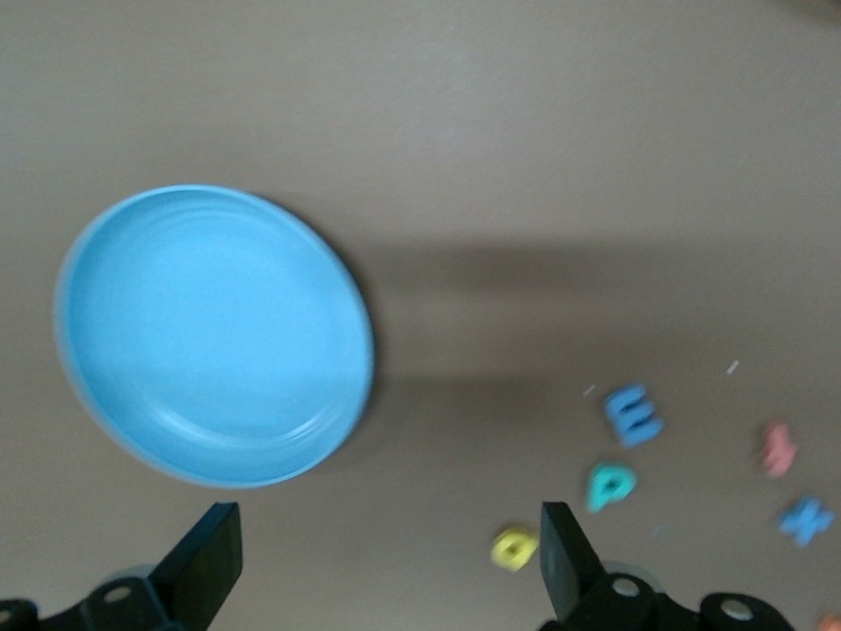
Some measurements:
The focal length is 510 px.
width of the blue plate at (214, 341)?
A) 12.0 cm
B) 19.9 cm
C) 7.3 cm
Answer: B
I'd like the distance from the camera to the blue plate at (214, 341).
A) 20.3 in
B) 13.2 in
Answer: B
